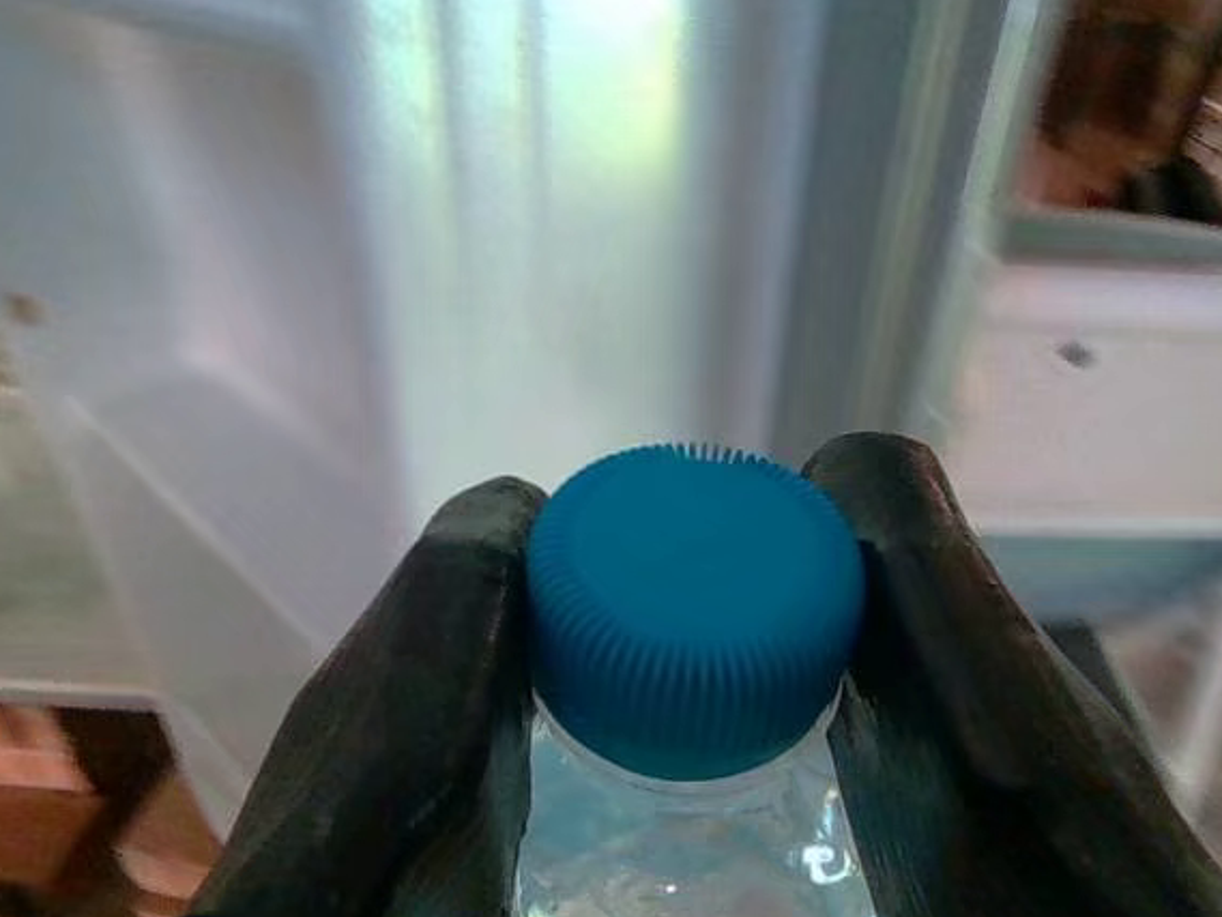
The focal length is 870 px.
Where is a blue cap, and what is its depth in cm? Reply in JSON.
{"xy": [694, 570], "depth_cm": 7.2}
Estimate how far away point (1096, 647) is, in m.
0.568
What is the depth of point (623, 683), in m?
0.069
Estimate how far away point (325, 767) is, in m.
0.059
